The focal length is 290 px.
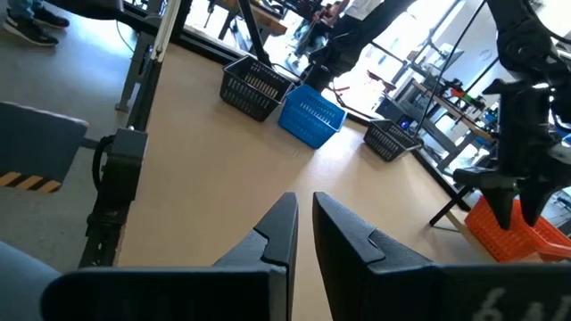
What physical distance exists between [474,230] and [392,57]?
4.161 m

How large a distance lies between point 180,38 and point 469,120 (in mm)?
3585

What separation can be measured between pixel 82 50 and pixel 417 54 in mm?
3903

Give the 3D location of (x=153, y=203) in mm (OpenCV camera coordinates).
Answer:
(-118, 37, 263)

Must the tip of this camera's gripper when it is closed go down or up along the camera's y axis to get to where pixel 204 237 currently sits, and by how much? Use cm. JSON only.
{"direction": "down", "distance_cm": 4.9}

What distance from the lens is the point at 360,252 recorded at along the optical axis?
0.213 ft

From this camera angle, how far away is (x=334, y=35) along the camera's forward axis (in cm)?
66.4

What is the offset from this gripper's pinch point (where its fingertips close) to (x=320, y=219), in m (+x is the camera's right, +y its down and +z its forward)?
(0.001, -0.001, -0.017)

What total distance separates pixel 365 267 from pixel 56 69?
6.225 ft

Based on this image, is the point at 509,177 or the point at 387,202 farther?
the point at 387,202

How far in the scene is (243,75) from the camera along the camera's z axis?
1.895ft

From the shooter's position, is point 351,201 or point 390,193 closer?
point 351,201

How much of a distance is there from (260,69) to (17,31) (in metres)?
1.745

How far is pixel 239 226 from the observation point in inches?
11.59

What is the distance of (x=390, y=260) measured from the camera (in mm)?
61

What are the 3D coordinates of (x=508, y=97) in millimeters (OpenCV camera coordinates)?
(304, -88, 391)

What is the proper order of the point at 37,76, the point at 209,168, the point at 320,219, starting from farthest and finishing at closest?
the point at 37,76 > the point at 209,168 > the point at 320,219

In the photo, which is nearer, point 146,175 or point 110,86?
point 146,175

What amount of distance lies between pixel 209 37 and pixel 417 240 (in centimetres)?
58.0

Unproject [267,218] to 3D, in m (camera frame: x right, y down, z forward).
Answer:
(-0.005, 0.015, 0.082)

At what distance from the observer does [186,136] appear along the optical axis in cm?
36.6

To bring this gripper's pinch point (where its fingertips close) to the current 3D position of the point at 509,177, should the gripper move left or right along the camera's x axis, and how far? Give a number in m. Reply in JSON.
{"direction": "right", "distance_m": 0.294}

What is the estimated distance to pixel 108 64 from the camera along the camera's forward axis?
1732 mm

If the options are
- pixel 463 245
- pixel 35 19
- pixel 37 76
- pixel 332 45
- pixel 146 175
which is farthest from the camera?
pixel 35 19

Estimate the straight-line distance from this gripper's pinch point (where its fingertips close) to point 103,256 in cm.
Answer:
17.9

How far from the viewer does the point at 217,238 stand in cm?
26.9

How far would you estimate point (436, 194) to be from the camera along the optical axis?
693 mm
